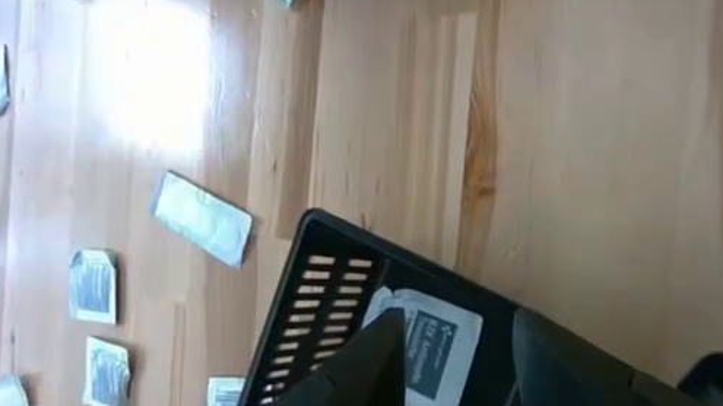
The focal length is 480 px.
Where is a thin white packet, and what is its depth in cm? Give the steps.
Pixel: (192, 211)
Edge pixels: (191, 240), (214, 197)
Apparent span = sqrt((214 - 191)^2 + (240 - 197)^2) = 49 px
Physical span: about 3.1 cm
Depth = focal length * physical span / apparent span = 480 * 3.1 / 49 = 30.4 cm
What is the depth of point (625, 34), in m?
0.189
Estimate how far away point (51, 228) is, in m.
0.362
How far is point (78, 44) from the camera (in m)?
0.351
